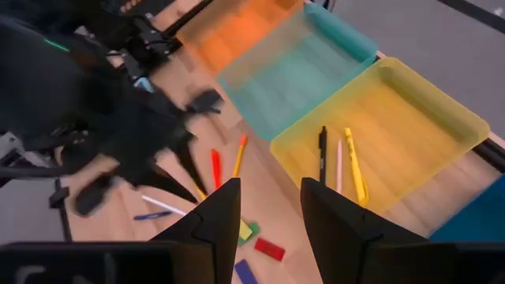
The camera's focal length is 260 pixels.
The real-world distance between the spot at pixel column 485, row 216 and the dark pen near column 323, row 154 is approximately 236 millimeters.
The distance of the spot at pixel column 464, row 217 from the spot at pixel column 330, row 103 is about 254 millimeters.
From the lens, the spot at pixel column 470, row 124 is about 361 millimeters away.
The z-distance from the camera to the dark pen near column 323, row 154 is 451 millimeters.
